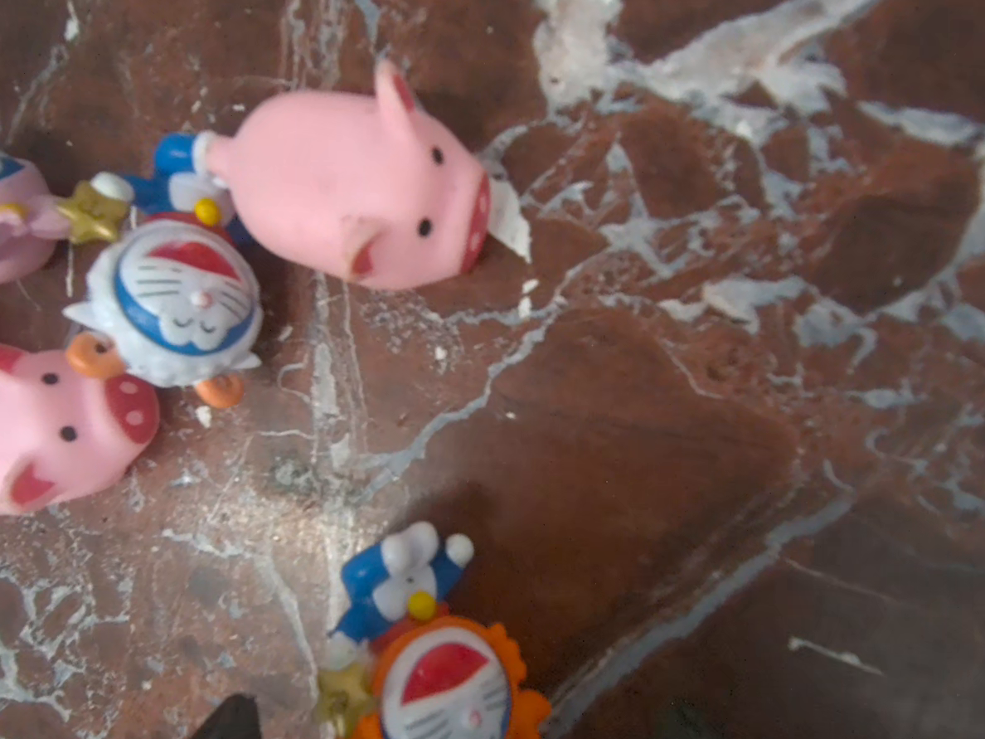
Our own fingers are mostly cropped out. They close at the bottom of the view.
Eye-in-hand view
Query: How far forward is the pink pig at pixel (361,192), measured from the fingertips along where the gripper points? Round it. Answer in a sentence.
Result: The forward offset of the pink pig at pixel (361,192) from the gripper's fingertips along the tool axis is 4 centimetres.
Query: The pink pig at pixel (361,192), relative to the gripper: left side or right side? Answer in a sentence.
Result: To center on the pink pig at pixel (361,192), the arm must translate left.
